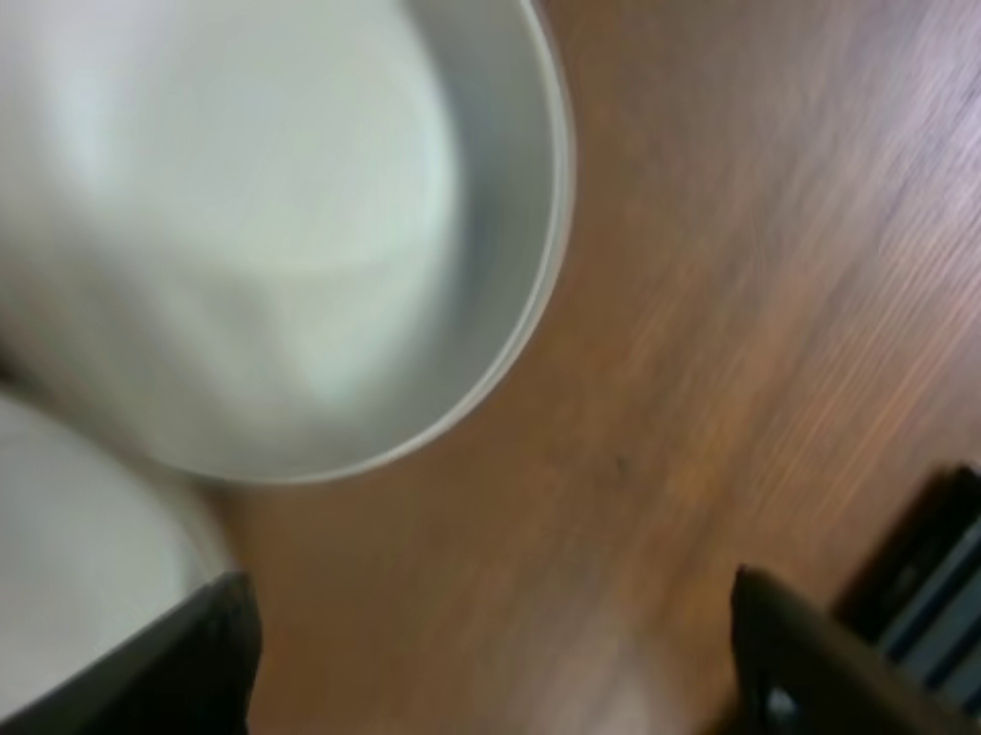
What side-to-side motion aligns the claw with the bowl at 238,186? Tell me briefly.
Roughly 9.1 cm to the left.
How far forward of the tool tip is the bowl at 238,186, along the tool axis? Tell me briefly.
Still 17.8 cm.
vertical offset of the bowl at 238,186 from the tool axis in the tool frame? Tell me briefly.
Target offset 3.0 cm up.
